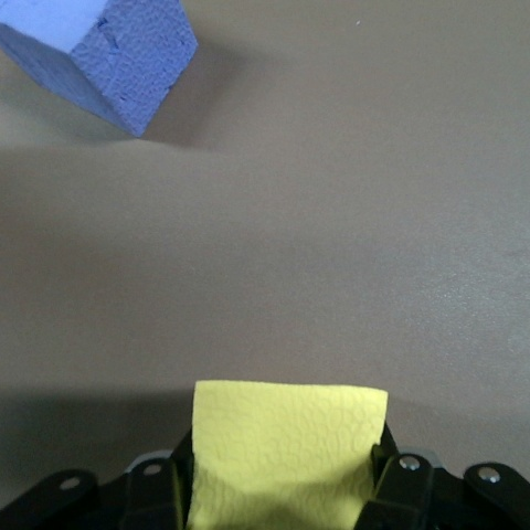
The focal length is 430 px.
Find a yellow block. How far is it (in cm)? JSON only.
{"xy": [282, 449], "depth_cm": 12.0}
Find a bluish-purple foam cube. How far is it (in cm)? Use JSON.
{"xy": [113, 55], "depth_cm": 17.0}
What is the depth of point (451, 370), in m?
0.19
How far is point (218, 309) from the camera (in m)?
0.19
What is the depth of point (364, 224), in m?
0.20
